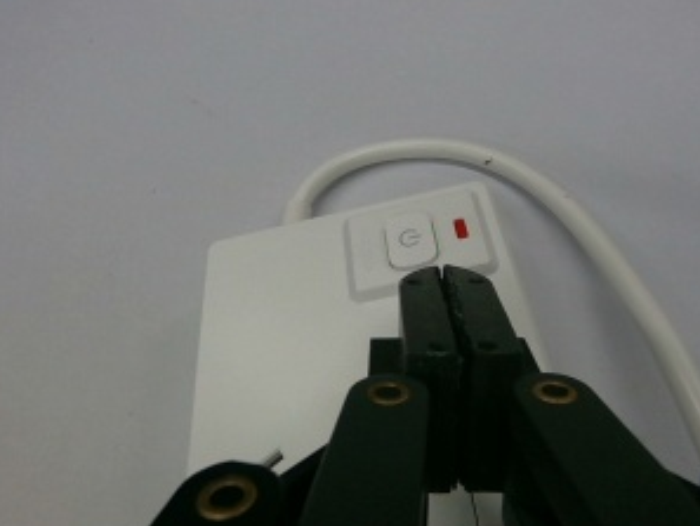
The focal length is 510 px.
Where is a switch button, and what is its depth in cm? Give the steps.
Position in the image: (411, 237)
Edge pixels: (388, 245), (434, 235)
Apparent size = sqrt((434 - 388)**2 + (245 - 235)**2) = 47 px
True size ~ 1.3 cm
Depth = focal length * true size / apparent size = 510 * 1.3 / 47 = 14.1 cm
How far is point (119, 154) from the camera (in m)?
0.226
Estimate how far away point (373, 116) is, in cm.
20.7
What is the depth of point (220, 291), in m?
0.143
